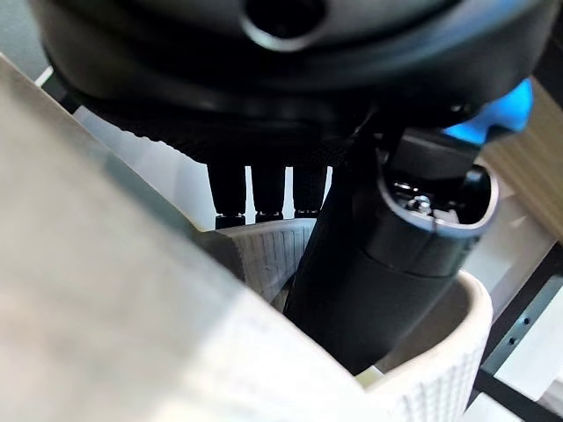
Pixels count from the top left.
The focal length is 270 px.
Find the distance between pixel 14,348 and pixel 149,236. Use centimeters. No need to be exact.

3 centimeters

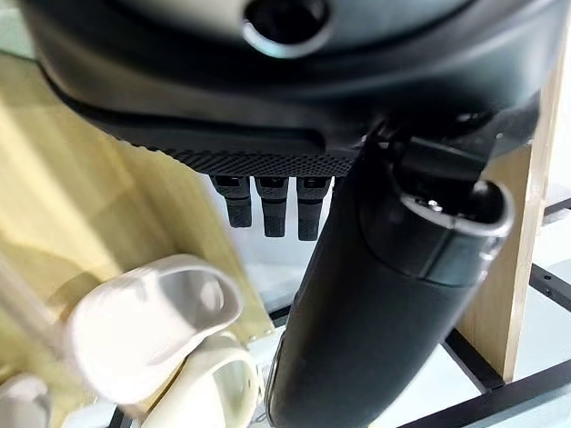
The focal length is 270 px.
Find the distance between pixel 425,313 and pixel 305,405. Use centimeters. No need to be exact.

6 centimeters

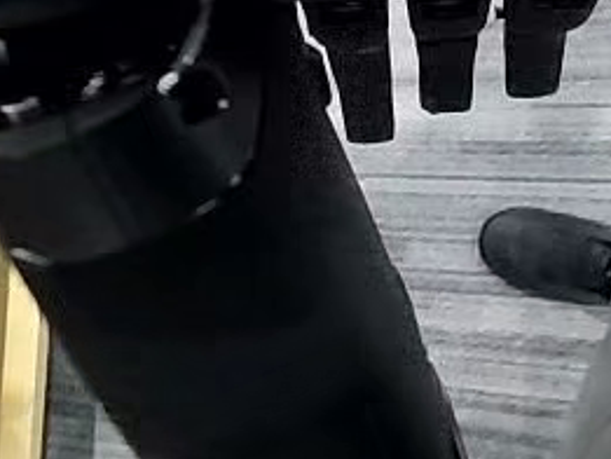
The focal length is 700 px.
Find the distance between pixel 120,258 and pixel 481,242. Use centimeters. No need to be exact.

55 centimeters

